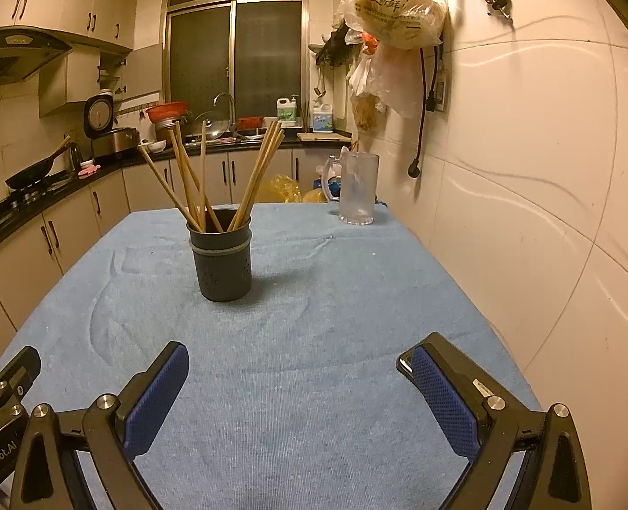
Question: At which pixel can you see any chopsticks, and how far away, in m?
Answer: (190, 178), 0.305 m

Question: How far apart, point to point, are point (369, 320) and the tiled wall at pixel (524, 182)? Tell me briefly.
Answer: The distance from point (369, 320) to the tiled wall at pixel (524, 182) is 0.368 m.

